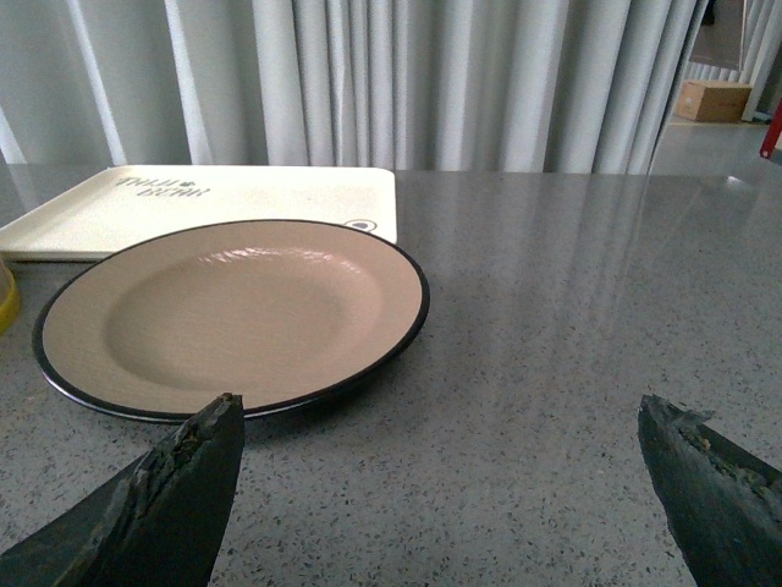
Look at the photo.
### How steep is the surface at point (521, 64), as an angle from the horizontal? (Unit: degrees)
85

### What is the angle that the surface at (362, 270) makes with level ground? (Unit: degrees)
36

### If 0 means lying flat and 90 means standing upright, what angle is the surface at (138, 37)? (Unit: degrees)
89

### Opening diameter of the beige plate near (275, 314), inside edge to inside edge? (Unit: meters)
0.203

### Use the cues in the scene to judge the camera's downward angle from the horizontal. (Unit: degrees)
29

